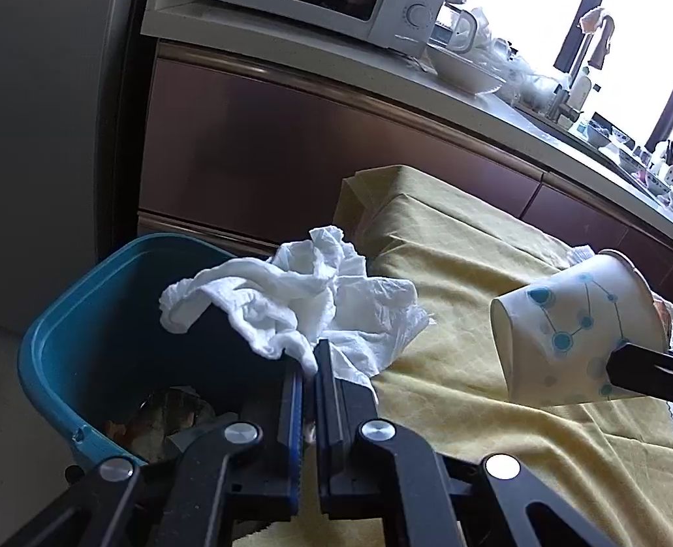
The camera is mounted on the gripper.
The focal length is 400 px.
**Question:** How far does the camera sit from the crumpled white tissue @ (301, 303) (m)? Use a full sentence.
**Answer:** The range from the camera to the crumpled white tissue @ (301, 303) is 0.138 meters.

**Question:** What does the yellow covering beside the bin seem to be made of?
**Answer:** It seems to be made of fabric.

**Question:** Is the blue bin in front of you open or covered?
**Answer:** The blue bin is open at the top.

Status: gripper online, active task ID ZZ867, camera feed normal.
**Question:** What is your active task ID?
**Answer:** Your status message gives the active task ID as ZZ867.

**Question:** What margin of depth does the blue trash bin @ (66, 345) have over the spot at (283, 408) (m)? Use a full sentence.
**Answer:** With the spot at (283, 408) set to zero depth, the blue trash bin @ (66, 345) sits at 0.153 meters.

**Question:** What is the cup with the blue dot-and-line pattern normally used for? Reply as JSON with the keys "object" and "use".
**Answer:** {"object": "cup", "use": "holding drinks"}

